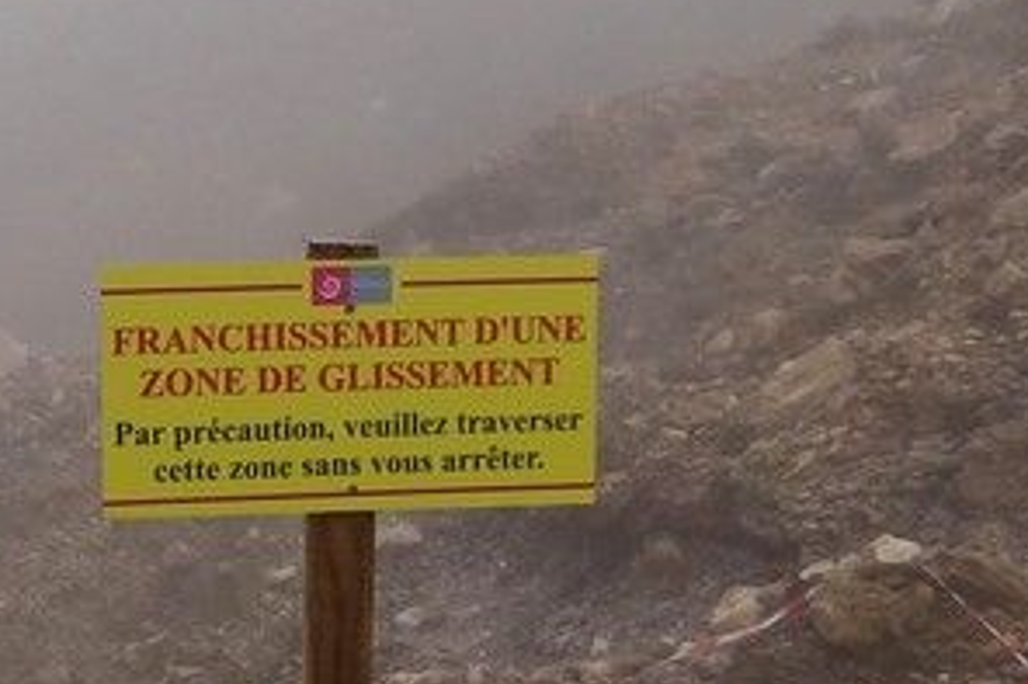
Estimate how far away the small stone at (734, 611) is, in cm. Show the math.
Endpoints: (708, 622), (766, 604)
Real size ≈ 26.2 cm
Size in the image = sqrt((766 - 708)^2 + (622 - 604)^2) = 61 px
Focal length ≈ 1440 px
Distance = focal length * real size / size in the image = 1440 * 26.2 / 61 = 618.5 cm
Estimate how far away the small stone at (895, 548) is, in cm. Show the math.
Endpoints: (867, 548), (924, 554)
Real size ≈ 24.6 cm
Size in the image = sqrt((924 - 867)^2 + (554 - 548)^2) = 57 px
Distance = focal length * real size / size in the image = 1440 * 24.6 / 57 = 621.5 cm
